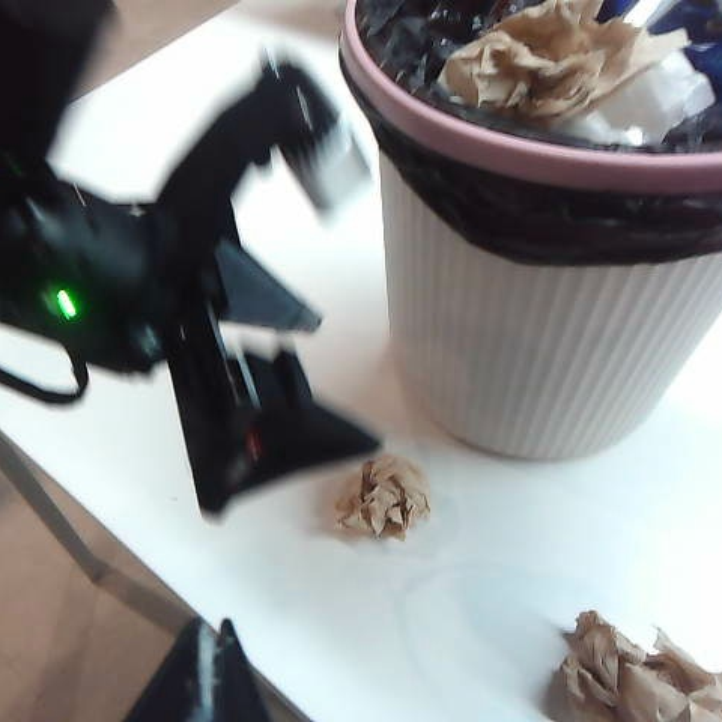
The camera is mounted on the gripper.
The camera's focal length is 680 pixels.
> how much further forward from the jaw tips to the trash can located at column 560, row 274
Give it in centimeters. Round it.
About 23 centimeters.
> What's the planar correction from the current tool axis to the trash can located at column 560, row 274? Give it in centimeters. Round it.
Right: 14 centimeters and down: 5 centimeters.
